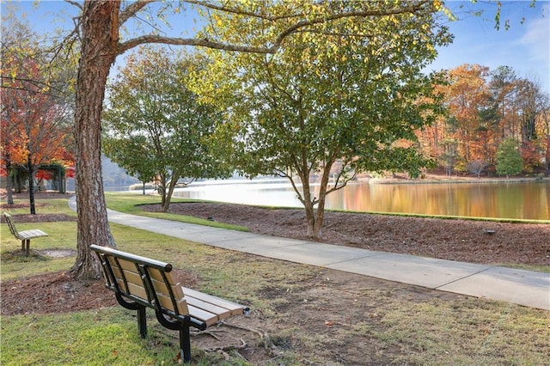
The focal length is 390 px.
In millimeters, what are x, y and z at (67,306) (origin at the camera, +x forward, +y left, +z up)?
(4730, 2512, -1493)

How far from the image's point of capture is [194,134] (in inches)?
662

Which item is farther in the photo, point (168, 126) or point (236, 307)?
point (168, 126)

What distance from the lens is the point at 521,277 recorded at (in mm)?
5695

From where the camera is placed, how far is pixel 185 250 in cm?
830

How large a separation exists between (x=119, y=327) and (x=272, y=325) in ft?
5.03

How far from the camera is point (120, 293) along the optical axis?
3885mm

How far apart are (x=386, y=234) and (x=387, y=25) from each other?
6276mm

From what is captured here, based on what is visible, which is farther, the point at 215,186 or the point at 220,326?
the point at 215,186

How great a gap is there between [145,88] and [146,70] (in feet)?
2.85

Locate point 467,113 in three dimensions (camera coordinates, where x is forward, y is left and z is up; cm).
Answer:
(5697, -2812, 1008)

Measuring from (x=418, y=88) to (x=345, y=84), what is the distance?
1.70 m

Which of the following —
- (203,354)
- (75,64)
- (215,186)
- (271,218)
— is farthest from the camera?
(215,186)

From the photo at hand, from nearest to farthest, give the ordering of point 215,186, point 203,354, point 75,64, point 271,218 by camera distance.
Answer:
point 203,354
point 75,64
point 271,218
point 215,186

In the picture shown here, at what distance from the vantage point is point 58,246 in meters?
8.95

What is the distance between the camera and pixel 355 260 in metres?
7.11

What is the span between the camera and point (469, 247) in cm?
983

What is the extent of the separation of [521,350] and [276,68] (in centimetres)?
804

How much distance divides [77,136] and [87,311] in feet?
8.26

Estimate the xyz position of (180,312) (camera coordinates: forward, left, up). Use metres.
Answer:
(3.11, 0.76, -1.03)

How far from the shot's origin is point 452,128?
56188mm

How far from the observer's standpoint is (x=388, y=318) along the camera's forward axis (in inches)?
162
